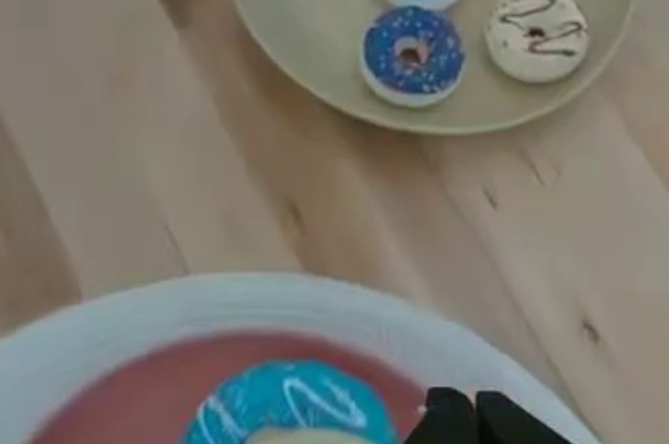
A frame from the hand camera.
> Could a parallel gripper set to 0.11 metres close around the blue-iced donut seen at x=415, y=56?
yes
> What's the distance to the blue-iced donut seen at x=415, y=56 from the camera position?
30.7 centimetres
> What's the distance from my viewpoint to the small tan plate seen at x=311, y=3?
32.2 centimetres
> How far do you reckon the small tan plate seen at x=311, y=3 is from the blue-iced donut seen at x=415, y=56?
6.2 centimetres
